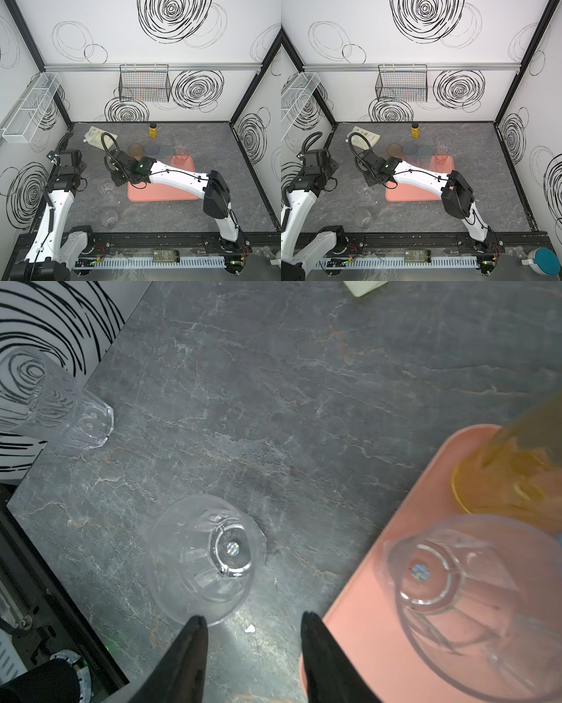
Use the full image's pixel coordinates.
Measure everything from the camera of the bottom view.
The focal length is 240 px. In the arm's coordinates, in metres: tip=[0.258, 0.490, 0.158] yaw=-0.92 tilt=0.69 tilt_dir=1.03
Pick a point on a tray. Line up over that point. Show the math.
Tray: pixel (372, 631)
Where the gripper would land: (293, 571)
Error right in the image ≈ 0.067 m
Error up in the image ≈ -0.045 m
Image right, in the arm's axes = (cos(yaw), sin(yaw)) = (cos(-0.92), sin(-0.92)) = (0.606, -0.796)
Image up, in the arm's axes = (-sin(yaw), cos(yaw)) = (0.796, 0.606)
Move = error right × image right + error up × image up = 0.067 × (0.606, -0.796) + (-0.045) × (0.796, 0.606) = (0.005, -0.081) m
Target = tip + move = (0.258, 0.490) + (0.005, -0.081) = (0.263, 0.409) m
Length of the move = √(0.005² + (-0.081)²) = 0.081 m
Lined up before the move (within 0.02 m)? 0.081 ≥ 0.02, so no
